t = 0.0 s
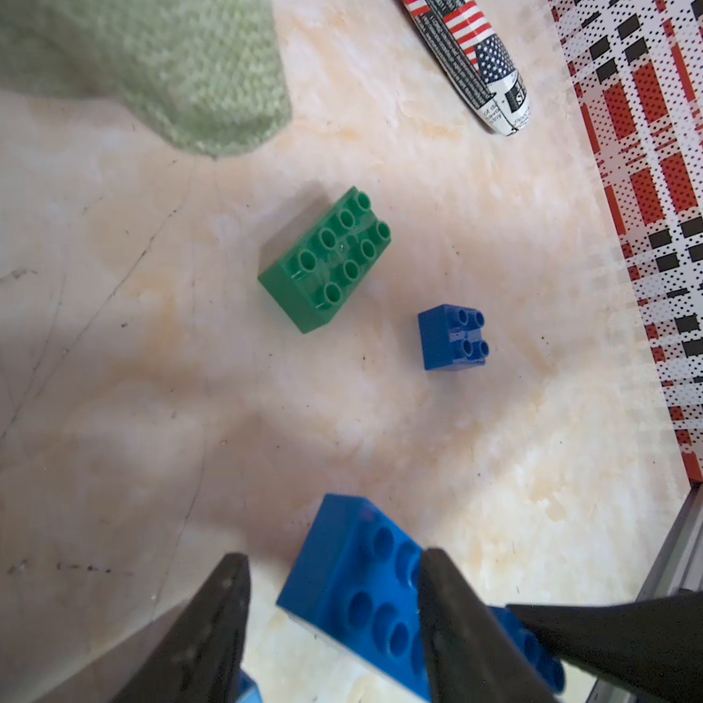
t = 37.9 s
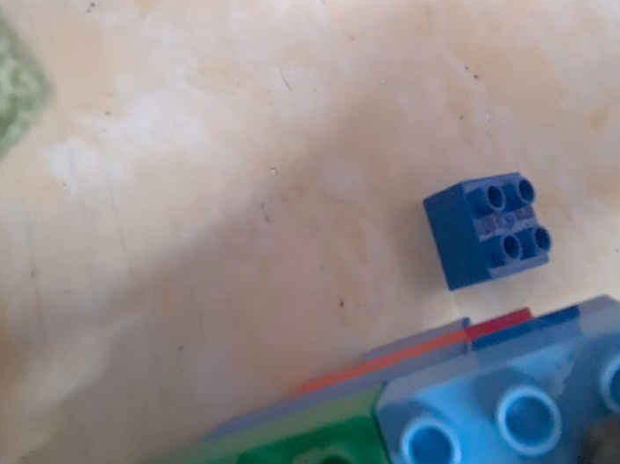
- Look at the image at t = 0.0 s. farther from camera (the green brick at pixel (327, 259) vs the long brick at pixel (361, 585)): the green brick
